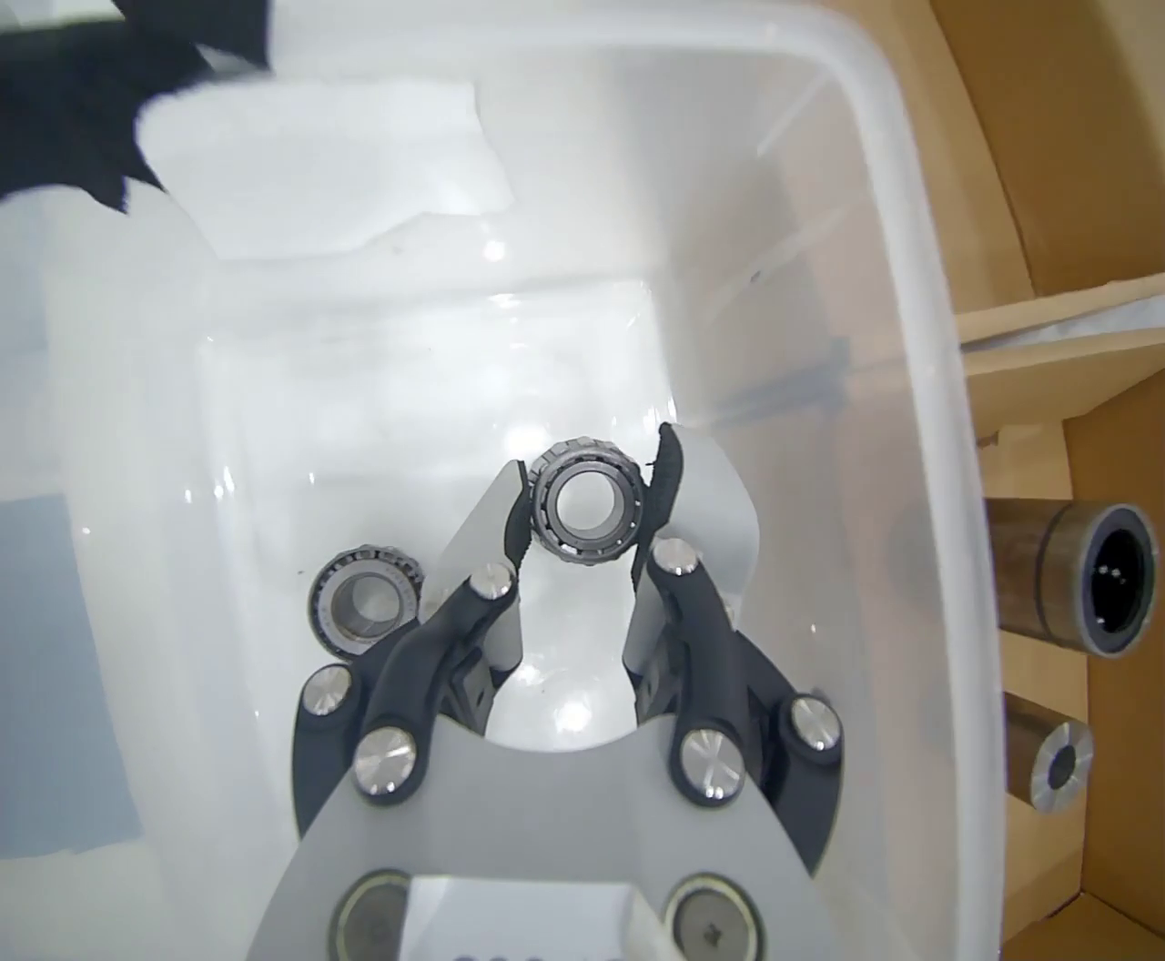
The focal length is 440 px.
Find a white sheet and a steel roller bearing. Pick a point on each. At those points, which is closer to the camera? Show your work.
White sheet: at (320, 172), depth ≈ 9.2 cm
Steel roller bearing: at (586, 510), depth ≈ 12.1 cm
Compare the depths: 9.2 < 12.1
Closer: white sheet
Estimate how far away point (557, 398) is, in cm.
16.6
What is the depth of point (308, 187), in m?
0.095
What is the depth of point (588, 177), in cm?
11.1
